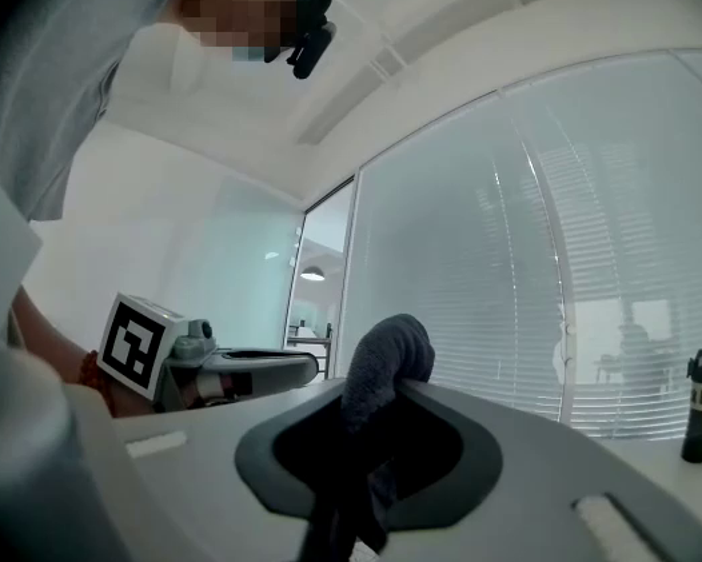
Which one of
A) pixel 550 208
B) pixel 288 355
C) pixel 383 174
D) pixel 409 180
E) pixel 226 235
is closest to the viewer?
pixel 288 355

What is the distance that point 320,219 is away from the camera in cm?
215.0

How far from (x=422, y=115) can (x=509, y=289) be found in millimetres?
1288

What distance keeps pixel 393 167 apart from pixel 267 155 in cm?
157.4

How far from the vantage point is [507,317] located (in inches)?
21.13

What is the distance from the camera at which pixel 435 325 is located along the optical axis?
744 mm

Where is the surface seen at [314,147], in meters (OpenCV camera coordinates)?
(-0.514, -1.738, 2.381)

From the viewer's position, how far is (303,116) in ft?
6.635

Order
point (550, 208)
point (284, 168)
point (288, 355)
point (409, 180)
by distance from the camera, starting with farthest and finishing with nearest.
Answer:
1. point (284, 168)
2. point (409, 180)
3. point (550, 208)
4. point (288, 355)

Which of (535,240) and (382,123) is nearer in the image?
(535,240)

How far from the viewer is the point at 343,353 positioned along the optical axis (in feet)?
3.786

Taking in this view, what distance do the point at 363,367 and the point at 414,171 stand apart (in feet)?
4.032

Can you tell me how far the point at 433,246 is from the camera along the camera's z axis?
84.2 cm

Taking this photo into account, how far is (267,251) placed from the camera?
195.2cm

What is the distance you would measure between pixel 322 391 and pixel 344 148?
7.107 ft

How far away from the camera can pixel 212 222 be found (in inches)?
64.70

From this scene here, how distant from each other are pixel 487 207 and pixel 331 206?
158.4cm

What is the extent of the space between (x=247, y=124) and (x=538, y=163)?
263.8 cm

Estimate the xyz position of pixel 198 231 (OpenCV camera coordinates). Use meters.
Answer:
(-1.343, -0.429, 1.559)

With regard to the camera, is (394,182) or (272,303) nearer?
(394,182)

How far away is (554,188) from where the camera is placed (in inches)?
18.16

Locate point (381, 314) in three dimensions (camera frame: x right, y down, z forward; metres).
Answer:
(0.149, 0.168, 0.994)

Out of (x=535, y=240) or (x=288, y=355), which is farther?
(x=535, y=240)
